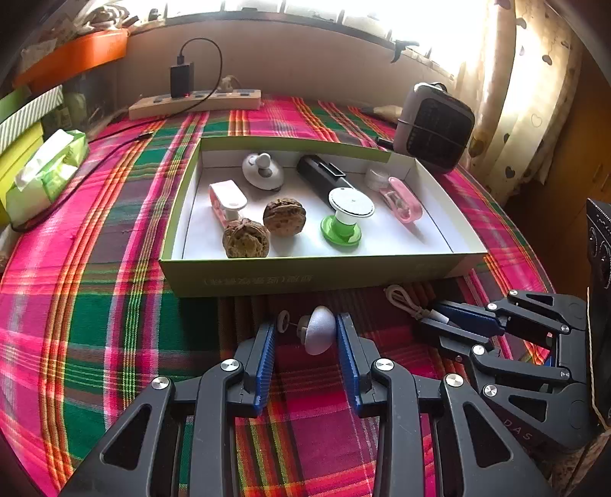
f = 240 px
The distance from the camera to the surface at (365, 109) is 48.2 cm.
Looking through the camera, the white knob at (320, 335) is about 10.9 cm away.
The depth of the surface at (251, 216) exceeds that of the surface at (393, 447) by 13.5 cm.
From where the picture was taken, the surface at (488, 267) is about 21.0 cm away.
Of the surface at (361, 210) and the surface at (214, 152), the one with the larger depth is the surface at (214, 152).
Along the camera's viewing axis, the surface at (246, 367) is 7.8 cm out.
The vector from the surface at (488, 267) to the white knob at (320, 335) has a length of 22.8 cm.
